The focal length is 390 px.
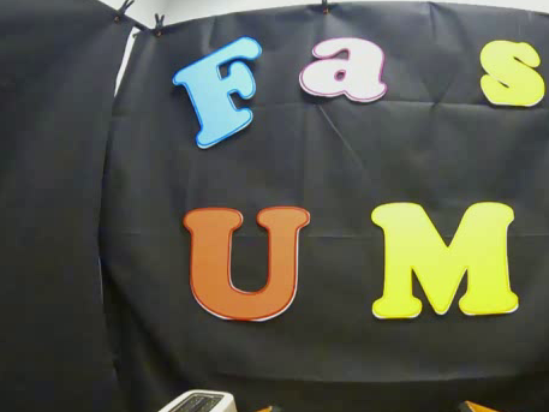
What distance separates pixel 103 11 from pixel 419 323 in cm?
126.7

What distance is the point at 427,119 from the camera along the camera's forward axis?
808mm

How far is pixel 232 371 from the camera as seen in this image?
79.5 centimetres

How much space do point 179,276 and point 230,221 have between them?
0.19 meters

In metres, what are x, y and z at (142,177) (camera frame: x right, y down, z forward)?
(-0.344, -0.088, 0.947)

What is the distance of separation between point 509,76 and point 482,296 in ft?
2.07

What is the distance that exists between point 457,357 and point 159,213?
2.567 ft

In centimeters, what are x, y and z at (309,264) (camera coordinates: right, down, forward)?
(7.2, 14.1, 80.2)

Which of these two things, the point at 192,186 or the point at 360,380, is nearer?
the point at 360,380

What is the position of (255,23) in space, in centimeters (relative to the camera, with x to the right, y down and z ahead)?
(-9.0, -59.7, 100.2)

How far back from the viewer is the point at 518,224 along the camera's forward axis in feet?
2.30

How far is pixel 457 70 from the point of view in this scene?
82.1 centimetres

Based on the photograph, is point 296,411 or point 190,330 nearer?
point 296,411

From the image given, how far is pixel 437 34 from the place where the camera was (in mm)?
855

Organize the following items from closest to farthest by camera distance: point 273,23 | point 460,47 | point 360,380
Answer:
1. point 360,380
2. point 460,47
3. point 273,23

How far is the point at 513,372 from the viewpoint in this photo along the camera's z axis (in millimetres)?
624

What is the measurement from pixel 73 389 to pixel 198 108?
838mm

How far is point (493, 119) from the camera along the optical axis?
767 mm

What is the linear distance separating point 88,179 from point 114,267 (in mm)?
253

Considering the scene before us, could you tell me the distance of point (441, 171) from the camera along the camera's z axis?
777 millimetres

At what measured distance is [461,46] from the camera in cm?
83.1

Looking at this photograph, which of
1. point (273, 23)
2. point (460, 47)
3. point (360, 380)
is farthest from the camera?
point (273, 23)

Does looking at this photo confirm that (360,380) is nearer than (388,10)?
Yes
